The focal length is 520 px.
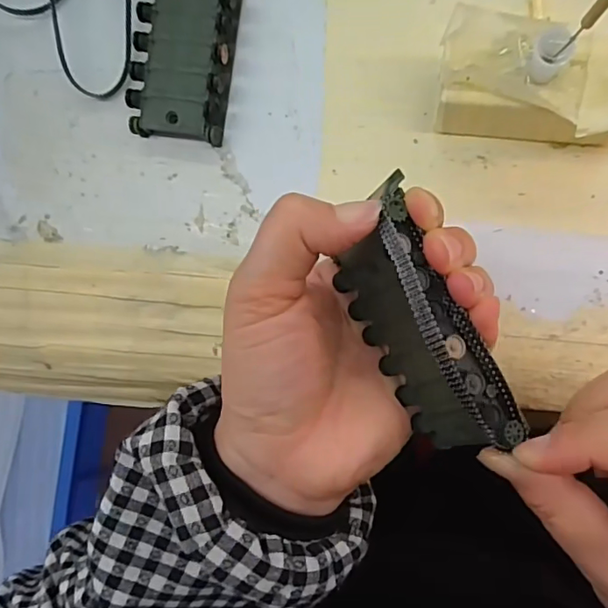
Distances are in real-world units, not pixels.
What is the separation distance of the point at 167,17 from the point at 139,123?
0.050 m

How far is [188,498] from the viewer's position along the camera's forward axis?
0.172 m

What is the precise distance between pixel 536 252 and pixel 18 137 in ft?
0.853

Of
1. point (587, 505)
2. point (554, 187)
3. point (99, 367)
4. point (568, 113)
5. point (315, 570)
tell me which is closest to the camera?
point (587, 505)

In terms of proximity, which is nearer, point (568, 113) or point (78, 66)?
point (568, 113)

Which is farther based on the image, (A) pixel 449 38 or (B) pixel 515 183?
(B) pixel 515 183

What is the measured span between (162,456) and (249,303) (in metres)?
0.060

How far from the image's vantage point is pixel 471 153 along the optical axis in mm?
240

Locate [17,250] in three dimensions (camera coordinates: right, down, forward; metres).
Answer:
(-0.141, -0.024, 0.284)

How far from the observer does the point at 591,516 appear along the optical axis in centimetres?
15.1

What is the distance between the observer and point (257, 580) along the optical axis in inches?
6.68

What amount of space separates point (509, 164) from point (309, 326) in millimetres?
133

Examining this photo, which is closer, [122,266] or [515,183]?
[515,183]

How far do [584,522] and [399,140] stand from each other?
0.592ft

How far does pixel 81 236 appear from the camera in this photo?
0.917ft

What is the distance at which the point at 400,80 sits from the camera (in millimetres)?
250

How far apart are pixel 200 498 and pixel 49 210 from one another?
182 mm

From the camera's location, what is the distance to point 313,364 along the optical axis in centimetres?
17.4

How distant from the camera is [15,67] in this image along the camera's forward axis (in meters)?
0.291

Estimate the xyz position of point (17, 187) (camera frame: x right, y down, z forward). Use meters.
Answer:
(-0.141, -0.056, 0.287)

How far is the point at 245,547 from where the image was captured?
0.556ft

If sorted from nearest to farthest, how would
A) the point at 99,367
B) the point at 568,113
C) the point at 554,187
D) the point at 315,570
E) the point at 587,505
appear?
the point at 587,505, the point at 315,570, the point at 568,113, the point at 554,187, the point at 99,367

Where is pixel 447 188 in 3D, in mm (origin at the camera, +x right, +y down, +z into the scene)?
(68, -52, 241)
